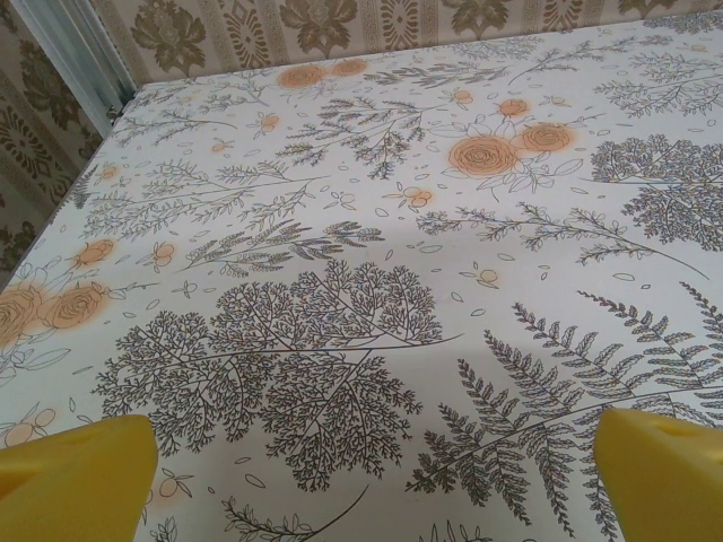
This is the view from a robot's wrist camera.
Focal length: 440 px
Please estimate how far point (598,78) lies from point (506,123). I need it in cm.
Answer:
Roughly 8.4 cm
Please estimate how far point (580,94) lies from point (133,235). I need it in cm.
Answer:
Roughly 30.0 cm
Please estimate how far point (59,184) lies from point (166,356). I need it in cm.
Answer:
Roughly 27.7 cm
Would point (506,123) be more than 10 cm from the camera in this shot?
Answer:
Yes
Pick the nearer of point (59,184) and point (166,356).
Answer:
Point (166,356)
